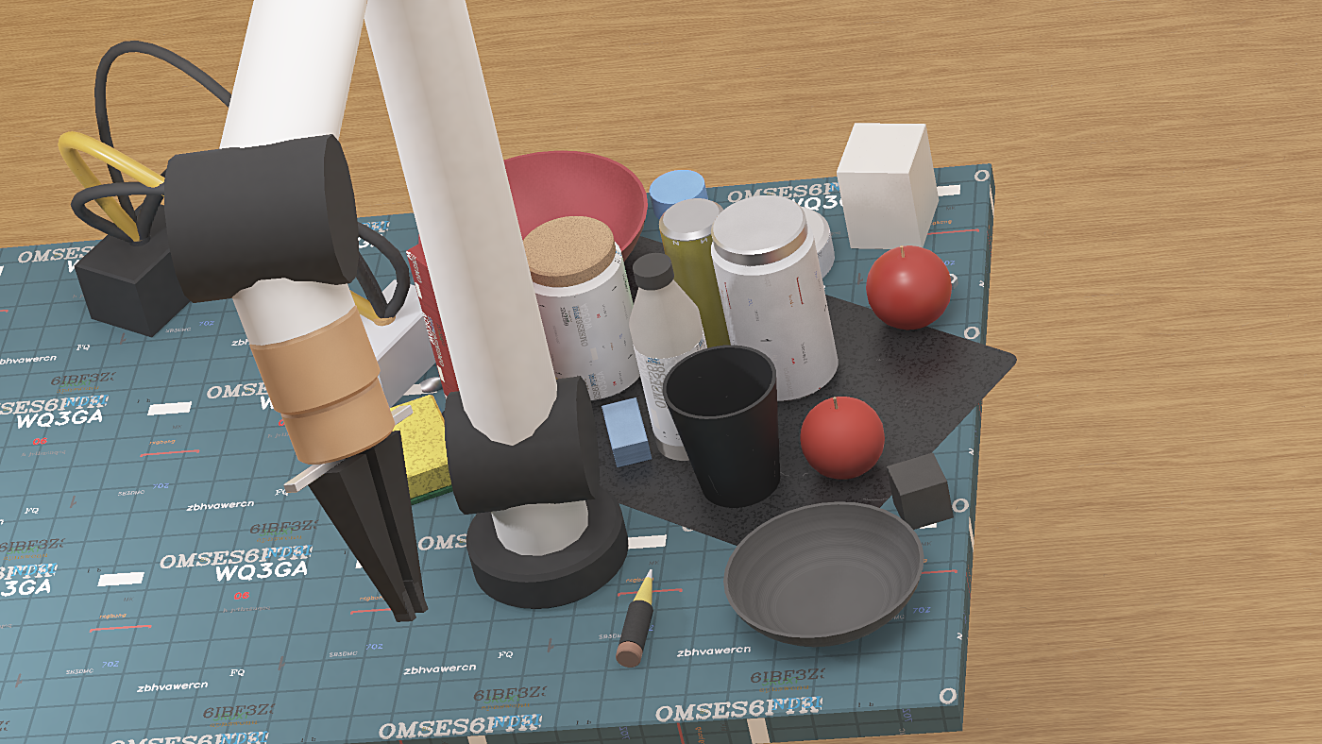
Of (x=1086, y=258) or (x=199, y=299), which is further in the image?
(x=1086, y=258)

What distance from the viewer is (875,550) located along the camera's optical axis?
325.5 cm

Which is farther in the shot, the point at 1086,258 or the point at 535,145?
the point at 535,145

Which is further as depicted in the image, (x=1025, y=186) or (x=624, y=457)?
(x=1025, y=186)

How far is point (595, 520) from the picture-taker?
330.6 centimetres

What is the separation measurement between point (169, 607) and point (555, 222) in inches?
16.98

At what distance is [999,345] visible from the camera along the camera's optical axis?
14.805 ft

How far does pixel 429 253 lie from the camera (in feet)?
10.29

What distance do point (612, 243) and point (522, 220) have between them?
0.26 meters

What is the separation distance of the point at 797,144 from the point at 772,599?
166.6cm

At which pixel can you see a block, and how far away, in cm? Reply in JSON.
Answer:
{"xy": [626, 432], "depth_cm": 340.5}

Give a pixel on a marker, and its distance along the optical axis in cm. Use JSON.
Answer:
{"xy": [636, 626], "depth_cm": 322.9}

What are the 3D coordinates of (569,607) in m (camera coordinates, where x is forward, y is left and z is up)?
(3.287, 0.069, -0.178)

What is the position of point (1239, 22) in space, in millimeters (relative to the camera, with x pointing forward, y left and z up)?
(4886, -651, 394)

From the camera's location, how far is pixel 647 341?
3.33 metres

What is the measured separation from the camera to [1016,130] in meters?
4.80

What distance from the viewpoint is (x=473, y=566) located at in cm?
330.7

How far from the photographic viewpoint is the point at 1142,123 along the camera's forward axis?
15.650 ft

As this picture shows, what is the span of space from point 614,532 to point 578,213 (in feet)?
1.47
